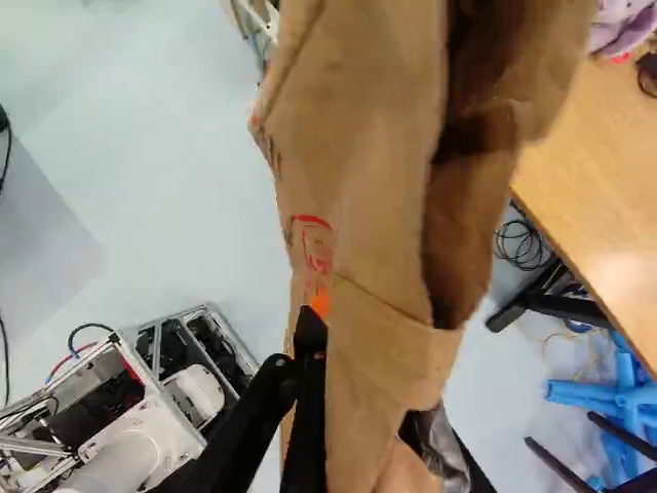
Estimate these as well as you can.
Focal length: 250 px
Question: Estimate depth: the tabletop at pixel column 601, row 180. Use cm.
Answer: 52.1 cm

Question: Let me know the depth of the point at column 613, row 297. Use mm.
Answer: 520 mm

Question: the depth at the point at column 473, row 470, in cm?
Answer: 8.1 cm

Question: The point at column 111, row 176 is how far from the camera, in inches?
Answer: 46.2 in

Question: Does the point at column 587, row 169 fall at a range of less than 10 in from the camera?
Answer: No

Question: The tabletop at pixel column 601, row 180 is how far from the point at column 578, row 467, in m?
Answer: 1.647 m

